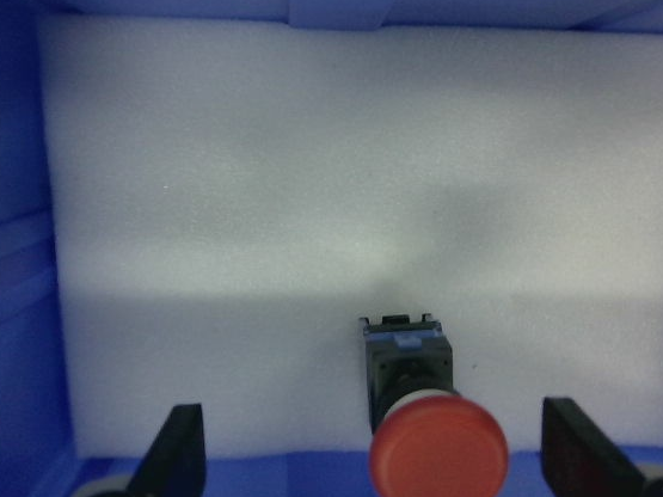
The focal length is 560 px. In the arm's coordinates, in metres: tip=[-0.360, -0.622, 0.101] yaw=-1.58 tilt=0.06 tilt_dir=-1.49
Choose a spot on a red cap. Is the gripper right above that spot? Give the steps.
Red cap: at (439, 447)
Going straight down, the gripper lands at: (358, 374)
Offset right in the image ≈ 0.018 m
Offset up in the image ≈ -0.006 m
Image right, in the arm's axes = (cos(yaw), sin(yaw)) = (cos(-1.58), sin(-1.58)) = (-0.009, -1.000)
Image up, in the arm's axes = (-sin(yaw), cos(yaw)) = (1.000, -0.009)
Move = offset right × image right + offset up × image up = 0.018 × (-0.009, -1.000) + (-0.006) × (1.000, -0.009) = (-0.006, -0.018) m
Target = tip + move = (-0.360, -0.622) + (-0.006, -0.018) = (-0.366, -0.640) m
Distance to move = √((-0.006)² + (-0.018)²) = 0.019 m
Lined up (within 0.02 m)? 0.019 < 0.02, so yes
